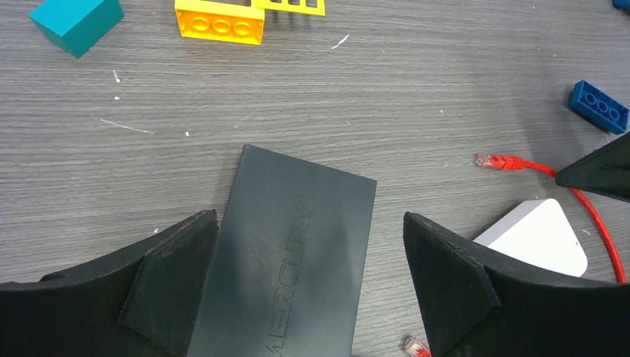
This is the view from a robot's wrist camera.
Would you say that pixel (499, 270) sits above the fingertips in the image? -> No.
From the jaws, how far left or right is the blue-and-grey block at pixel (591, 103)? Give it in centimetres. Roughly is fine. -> About 29 cm right.
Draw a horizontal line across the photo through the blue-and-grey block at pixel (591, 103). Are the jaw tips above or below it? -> The jaw tips appear below the blue-and-grey block at pixel (591, 103) in the photo.
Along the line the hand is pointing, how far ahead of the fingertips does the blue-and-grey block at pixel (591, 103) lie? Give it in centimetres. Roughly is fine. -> The blue-and-grey block at pixel (591, 103): 19 cm.
